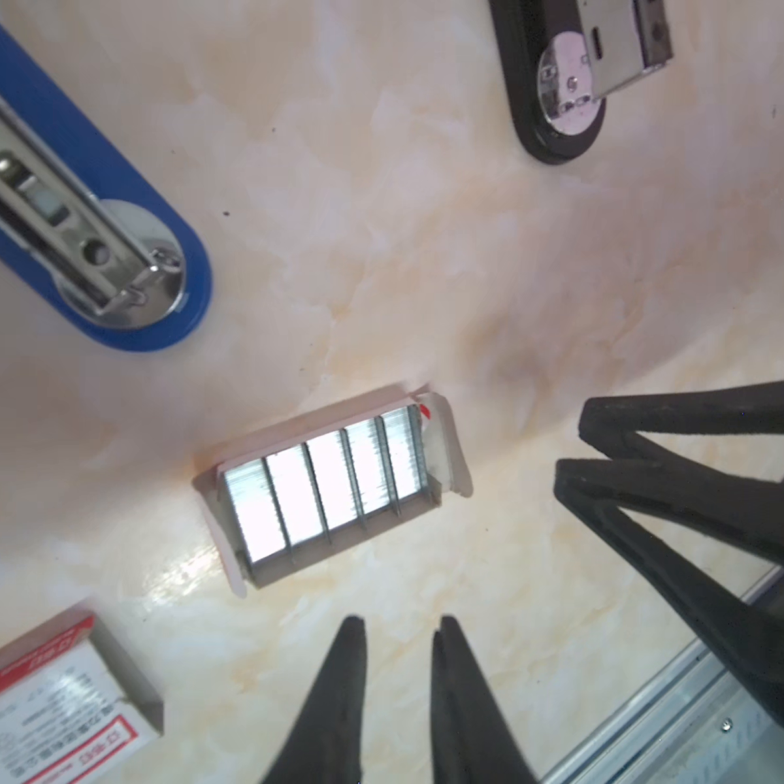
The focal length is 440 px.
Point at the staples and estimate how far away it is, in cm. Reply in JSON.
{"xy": [326, 494], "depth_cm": 15.1}
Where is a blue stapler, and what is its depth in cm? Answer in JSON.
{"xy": [59, 197], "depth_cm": 8.6}
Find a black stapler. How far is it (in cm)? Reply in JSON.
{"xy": [568, 89], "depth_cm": 14.7}
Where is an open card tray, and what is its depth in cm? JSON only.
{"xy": [451, 445], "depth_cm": 16.3}
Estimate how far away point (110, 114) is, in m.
0.108
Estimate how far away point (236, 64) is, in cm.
11.7
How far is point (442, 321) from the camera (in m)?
0.156
